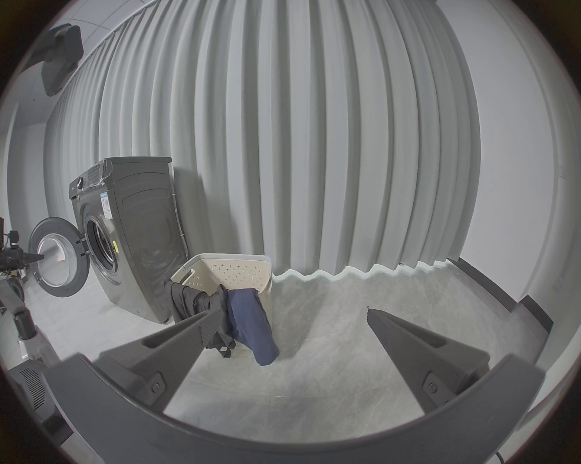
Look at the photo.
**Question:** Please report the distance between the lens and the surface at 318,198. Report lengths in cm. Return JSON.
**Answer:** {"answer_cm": 91.6}

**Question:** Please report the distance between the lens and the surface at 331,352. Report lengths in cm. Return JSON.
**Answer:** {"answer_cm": 56.7}

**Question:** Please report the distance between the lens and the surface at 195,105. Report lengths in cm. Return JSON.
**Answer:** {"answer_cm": 74.6}

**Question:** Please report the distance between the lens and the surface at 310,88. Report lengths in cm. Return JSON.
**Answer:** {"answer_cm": 66.5}

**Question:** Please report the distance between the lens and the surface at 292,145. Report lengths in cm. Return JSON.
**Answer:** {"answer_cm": 84.4}

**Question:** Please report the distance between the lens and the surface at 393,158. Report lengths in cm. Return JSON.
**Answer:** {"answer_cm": 80.0}

